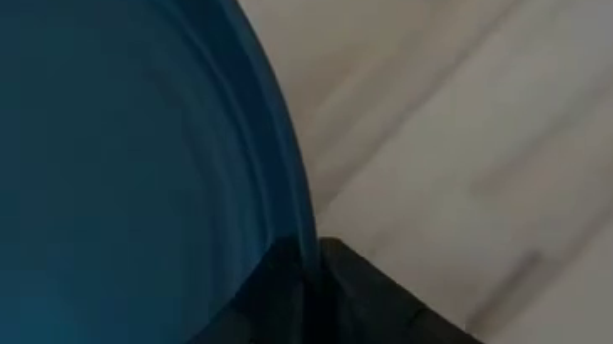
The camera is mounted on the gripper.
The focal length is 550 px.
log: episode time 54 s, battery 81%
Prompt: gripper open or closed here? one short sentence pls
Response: It looks closed, with the fingers together at the rim of the blue item.

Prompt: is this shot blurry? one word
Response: Yes

Prompt: Can you see whether the blue plate seen at (12, 170) or the surface at (343, 178) is farther from the camera?
Response: surface at (343, 178)

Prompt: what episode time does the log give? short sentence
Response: The log gives an episode time of 54 s.

Prompt: How far is the surface at (160, 255) from me, looking through this camera? Answer in centimetres. No need to be exact. Number only.
Response: 13

Prompt: Camera-to-surface at (390, 150) range? Answer in centimetres. No need to be exact. Number only.
Response: 18

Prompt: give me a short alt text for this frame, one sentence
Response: A round blue dish with a raised rim over a pale wood-look surface, with dark gripper fingers at the bottom edge.

